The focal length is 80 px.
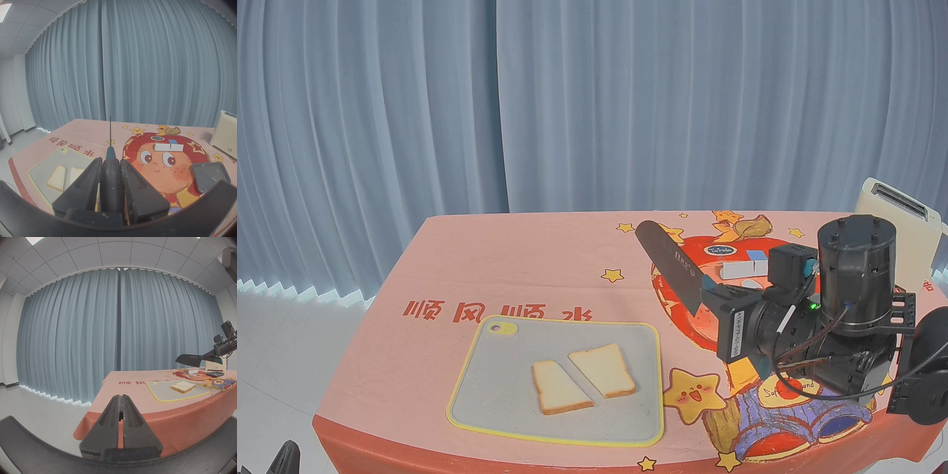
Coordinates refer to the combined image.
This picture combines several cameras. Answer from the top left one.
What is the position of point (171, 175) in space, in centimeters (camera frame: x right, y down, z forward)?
(15.8, 16.7, 18.1)

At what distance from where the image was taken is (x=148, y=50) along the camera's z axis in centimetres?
71.8

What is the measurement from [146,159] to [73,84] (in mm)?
1378

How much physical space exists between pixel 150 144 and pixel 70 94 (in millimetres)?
1370

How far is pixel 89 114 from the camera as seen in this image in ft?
3.941

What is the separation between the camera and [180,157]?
0.238 metres

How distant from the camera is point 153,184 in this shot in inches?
6.55

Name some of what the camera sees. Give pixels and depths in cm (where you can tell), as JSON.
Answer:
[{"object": "dark square plate", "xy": [211, 175]}, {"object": "knife", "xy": [111, 175], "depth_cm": 6.7}]

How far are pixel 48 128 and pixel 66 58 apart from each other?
1.845 m

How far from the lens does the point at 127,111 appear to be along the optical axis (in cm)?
105.1

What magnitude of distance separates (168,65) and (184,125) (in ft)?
2.482

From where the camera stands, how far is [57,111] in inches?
55.05

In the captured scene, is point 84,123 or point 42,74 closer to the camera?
point 84,123

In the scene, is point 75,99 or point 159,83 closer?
point 159,83

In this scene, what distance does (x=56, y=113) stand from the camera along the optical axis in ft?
4.659

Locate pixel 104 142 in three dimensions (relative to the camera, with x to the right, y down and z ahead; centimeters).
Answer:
(-6.2, 10.8, 35.0)

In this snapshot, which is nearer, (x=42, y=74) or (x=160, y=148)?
(x=160, y=148)

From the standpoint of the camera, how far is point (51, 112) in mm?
1456
